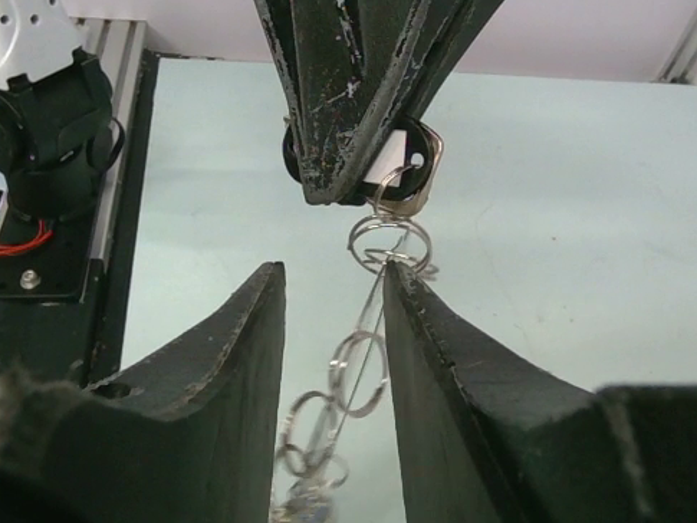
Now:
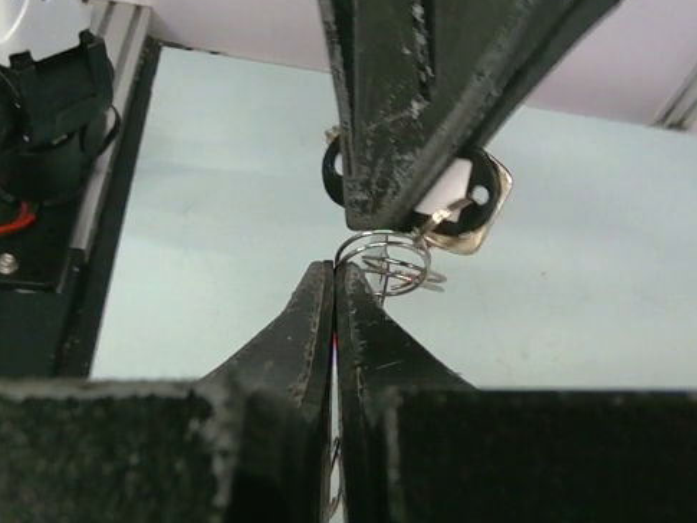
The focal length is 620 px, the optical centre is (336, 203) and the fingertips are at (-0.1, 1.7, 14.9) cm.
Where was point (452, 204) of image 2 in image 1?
[393, 171]
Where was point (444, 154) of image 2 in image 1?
[379, 127]
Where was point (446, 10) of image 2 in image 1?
out of view
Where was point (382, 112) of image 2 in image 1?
[323, 95]
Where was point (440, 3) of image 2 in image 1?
out of view
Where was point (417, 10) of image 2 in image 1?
[338, 0]
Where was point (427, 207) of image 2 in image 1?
[374, 177]
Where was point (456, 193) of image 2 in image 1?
[397, 161]
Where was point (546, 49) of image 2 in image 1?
[463, 21]
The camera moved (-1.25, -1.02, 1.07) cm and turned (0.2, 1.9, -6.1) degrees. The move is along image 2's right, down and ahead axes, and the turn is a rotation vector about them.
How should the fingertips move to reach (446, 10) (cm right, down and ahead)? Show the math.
Match in image 1: out of view, so can't triangulate
Depth ≈ 13.6 cm
Right of the camera = (x - centre x) * depth / focal length = (446 - 336) * 13.6 / 620 = 2.4 cm
Down from the camera = (y - centre y) * depth / focal length = (10 - 203) * 13.6 / 620 = -4.2 cm
From the fingertips = (right, down, depth) - fingertips = (2.4, -4.2, 13.6) - (-0.1, 1.7, 14.9) = (2.5, -5.9, -1.3) cm
Would closing now pinch that exact spot? no
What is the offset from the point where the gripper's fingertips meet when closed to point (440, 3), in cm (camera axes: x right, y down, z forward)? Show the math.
Match in image 1: out of view, so can't triangulate
Depth ≈ 13.7 cm
Right of the camera = (x - centre x) * depth / focal length = (440 - 336) * 13.7 / 620 = 2.3 cm
Down from the camera = (y - centre y) * depth / focal length = (3 - 203) * 13.7 / 620 = -4.4 cm
From the fingertips = (right, down, depth) - fingertips = (2.3, -4.4, 13.7) - (-0.1, 1.7, 14.9) = (2.4, -6.1, -1.2) cm
Would closing now pinch that exact spot? no
